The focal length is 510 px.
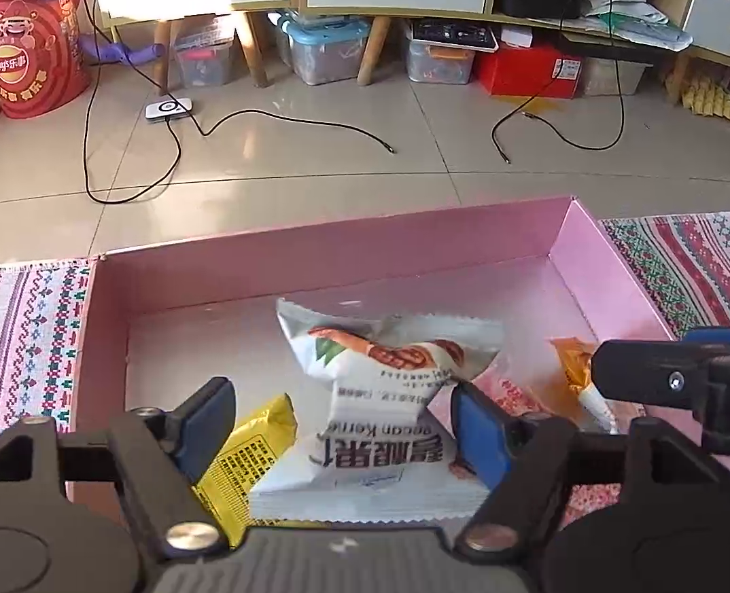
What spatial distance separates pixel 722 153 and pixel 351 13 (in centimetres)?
101.0

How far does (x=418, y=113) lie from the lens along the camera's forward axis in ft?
3.23

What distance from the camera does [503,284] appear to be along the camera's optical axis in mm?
273

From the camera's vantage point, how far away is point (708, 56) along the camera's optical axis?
0.99 m

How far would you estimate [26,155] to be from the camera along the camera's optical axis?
0.84 metres

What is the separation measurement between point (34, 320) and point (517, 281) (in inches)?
10.55

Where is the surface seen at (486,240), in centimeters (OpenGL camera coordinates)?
(6.5, 3.0, -26.7)

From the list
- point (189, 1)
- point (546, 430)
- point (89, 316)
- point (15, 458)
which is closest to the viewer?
point (15, 458)

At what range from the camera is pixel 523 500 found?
0.07m

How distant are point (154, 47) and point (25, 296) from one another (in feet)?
2.67

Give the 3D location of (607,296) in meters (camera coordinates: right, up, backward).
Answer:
(0.126, -0.001, -0.242)

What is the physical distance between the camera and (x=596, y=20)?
2.986 ft

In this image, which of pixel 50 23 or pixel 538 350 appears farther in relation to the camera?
pixel 50 23

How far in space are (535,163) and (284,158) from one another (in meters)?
0.47

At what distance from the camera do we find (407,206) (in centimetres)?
81.0

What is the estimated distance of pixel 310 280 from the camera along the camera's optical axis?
256 millimetres

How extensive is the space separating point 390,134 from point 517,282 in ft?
2.38

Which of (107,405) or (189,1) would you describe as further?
(189,1)

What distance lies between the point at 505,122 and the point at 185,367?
3.077 ft

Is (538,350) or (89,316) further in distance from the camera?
(538,350)

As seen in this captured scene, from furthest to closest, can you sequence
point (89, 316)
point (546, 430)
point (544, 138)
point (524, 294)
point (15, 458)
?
point (544, 138) > point (524, 294) > point (89, 316) > point (546, 430) > point (15, 458)

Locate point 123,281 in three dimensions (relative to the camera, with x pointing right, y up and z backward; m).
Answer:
(-0.115, 0.006, -0.223)

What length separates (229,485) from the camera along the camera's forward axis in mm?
162
